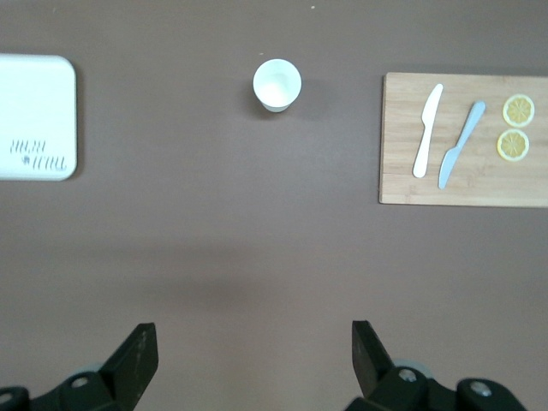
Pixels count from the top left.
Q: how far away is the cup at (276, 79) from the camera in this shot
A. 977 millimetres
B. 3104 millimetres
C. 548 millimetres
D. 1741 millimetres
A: C
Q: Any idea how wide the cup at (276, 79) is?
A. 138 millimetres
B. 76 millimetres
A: B
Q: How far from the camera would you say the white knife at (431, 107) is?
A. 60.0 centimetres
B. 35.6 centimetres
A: A
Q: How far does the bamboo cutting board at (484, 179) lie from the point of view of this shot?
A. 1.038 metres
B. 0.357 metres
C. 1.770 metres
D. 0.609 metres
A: D
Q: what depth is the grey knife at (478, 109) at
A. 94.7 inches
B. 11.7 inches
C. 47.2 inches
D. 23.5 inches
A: D
